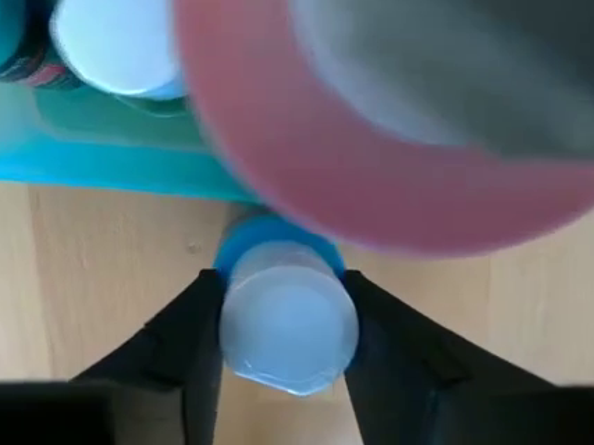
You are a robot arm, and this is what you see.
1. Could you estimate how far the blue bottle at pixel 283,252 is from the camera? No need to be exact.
10 centimetres
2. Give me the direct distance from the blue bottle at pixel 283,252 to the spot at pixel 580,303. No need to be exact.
15 centimetres
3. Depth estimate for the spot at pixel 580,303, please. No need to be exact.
19 centimetres
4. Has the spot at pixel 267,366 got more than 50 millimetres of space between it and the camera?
Yep
